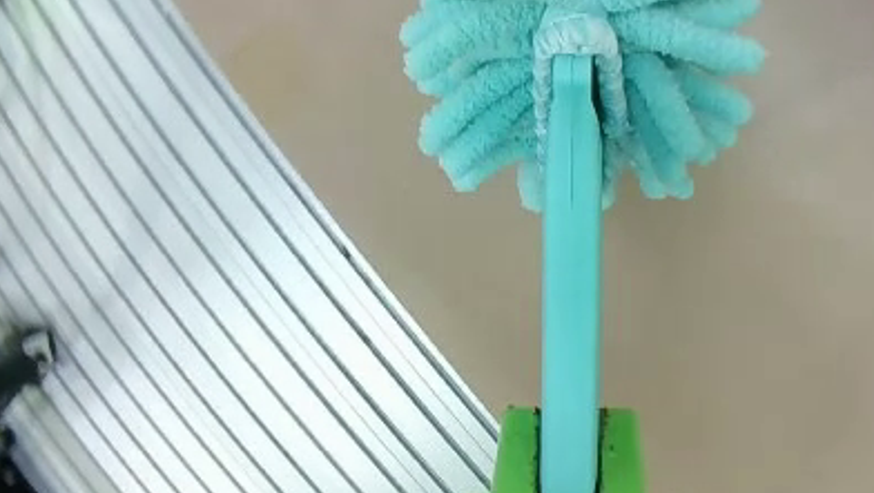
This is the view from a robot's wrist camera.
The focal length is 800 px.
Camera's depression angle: 69 deg
